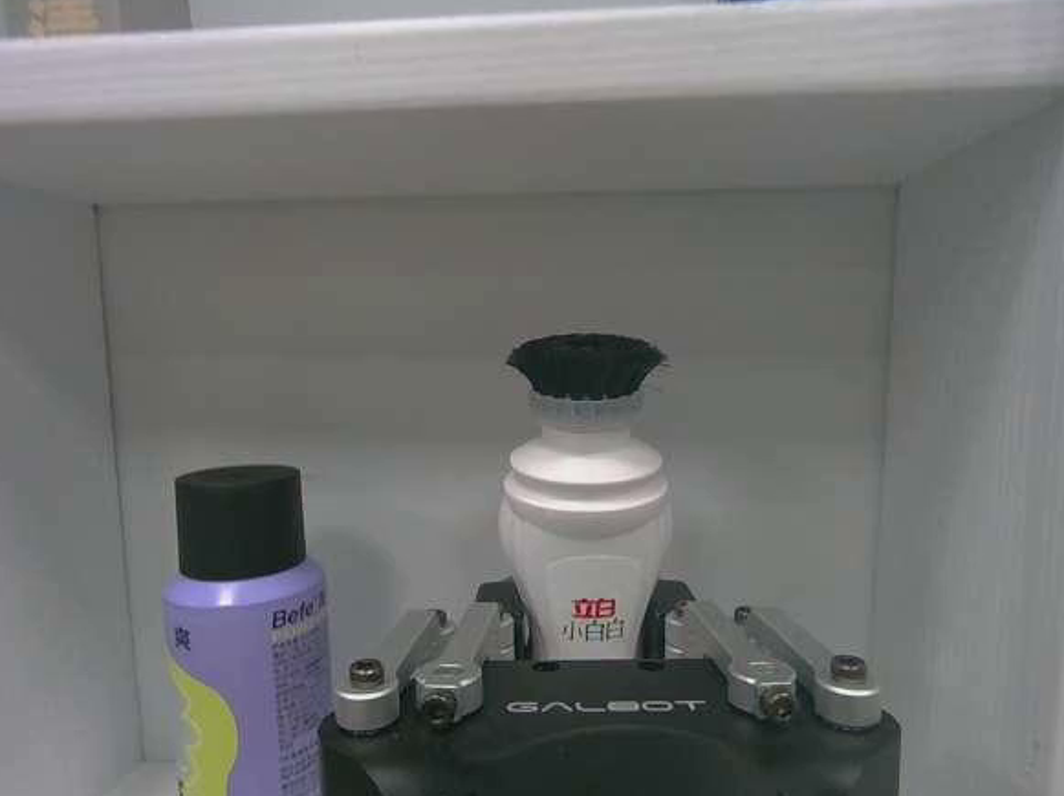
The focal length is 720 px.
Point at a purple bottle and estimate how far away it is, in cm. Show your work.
Location: (246, 606)
Edges: (171, 670), (328, 661)
Size in the image = sqrt((328 - 171)^2 + (670 - 661)^2) = 157 px
Real size ≈ 4.2 cm
Depth = focal length * real size / size in the image = 720 * 4.2 / 157 = 19.3 cm
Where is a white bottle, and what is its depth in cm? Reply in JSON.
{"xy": [585, 505], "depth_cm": 17.3}
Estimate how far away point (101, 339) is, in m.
0.245
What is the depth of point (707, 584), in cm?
24.5
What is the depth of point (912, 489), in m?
0.208
